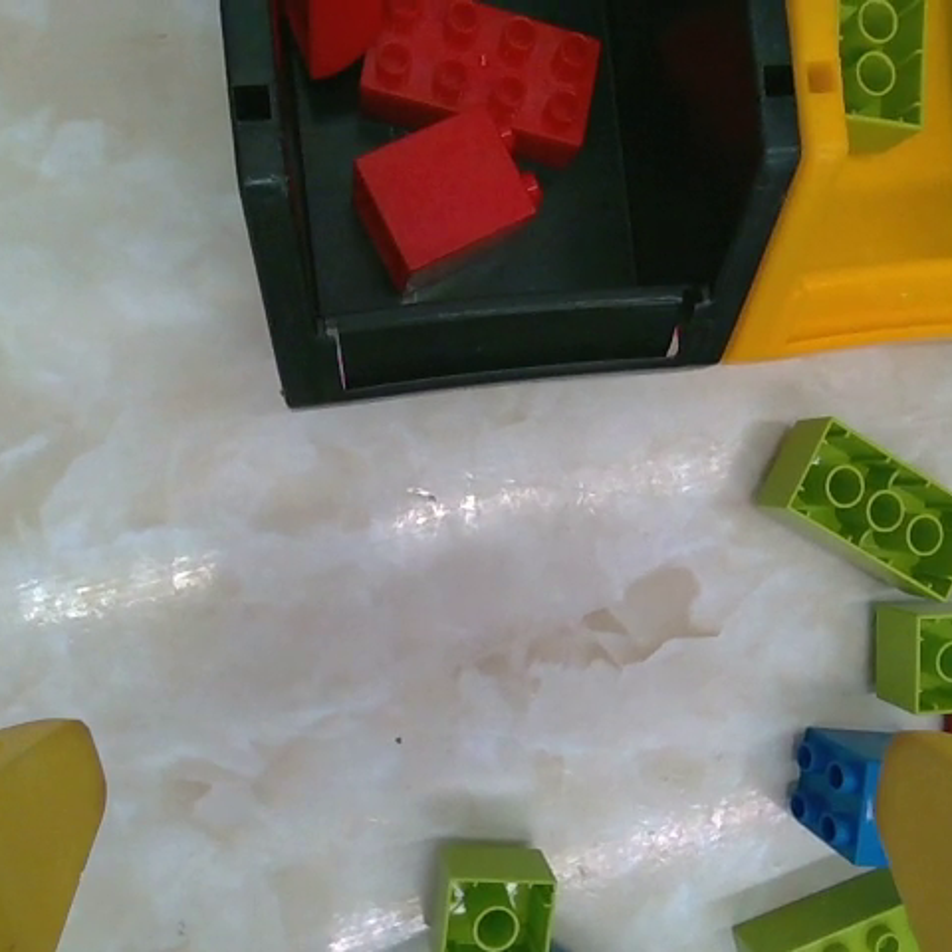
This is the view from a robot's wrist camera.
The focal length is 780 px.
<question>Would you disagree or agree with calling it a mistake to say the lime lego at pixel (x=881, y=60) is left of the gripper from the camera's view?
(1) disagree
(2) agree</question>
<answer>2</answer>
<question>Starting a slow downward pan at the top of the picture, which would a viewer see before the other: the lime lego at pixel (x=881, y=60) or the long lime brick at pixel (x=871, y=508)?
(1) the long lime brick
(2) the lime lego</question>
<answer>2</answer>
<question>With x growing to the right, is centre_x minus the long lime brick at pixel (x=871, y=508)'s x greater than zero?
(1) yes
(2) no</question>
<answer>2</answer>
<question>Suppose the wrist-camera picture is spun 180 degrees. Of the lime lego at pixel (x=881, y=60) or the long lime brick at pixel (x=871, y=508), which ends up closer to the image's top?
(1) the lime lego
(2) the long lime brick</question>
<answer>2</answer>
